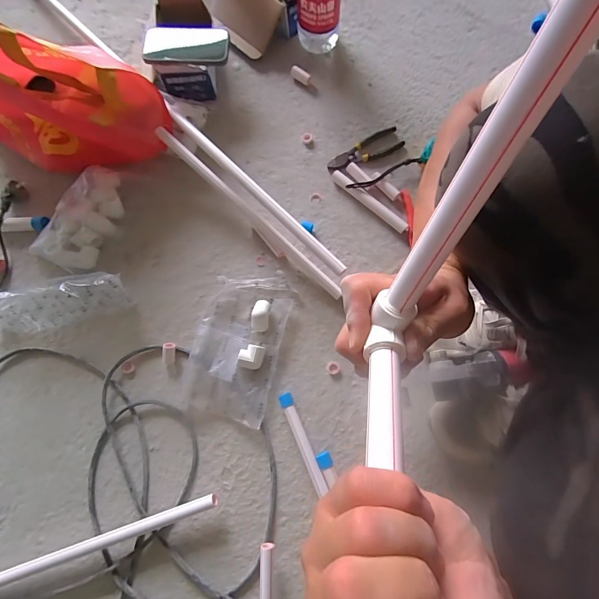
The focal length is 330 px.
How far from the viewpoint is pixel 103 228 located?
25.67 inches

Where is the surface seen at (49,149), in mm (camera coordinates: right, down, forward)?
(-479, -286, 655)

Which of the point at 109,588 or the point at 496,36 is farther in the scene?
the point at 496,36

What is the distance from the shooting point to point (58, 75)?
1.942 ft

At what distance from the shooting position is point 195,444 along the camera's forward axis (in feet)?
1.861

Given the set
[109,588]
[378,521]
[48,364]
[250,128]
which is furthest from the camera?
[250,128]

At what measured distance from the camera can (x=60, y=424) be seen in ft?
1.941

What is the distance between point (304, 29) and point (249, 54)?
12.5cm

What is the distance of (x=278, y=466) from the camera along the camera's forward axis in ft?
1.803

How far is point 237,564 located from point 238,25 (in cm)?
103.8

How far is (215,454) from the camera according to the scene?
1.842 feet

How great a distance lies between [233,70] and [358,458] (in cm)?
81.7

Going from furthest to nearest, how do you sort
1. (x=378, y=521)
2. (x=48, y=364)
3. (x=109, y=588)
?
1. (x=48, y=364)
2. (x=109, y=588)
3. (x=378, y=521)

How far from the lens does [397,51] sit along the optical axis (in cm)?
74.1

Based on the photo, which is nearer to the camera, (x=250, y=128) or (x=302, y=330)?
(x=302, y=330)

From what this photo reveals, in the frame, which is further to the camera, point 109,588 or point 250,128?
point 250,128

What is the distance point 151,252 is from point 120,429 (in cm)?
32.6

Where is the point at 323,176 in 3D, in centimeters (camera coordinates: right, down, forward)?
(4.9, -24.8, 67.9)

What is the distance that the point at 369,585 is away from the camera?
0.116m

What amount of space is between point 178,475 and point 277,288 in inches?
14.10

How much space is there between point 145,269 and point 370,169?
0.479 meters

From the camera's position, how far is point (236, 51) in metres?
0.741

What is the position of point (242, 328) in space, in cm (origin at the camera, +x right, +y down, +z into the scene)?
(-10.3, 5.4, 60.7)
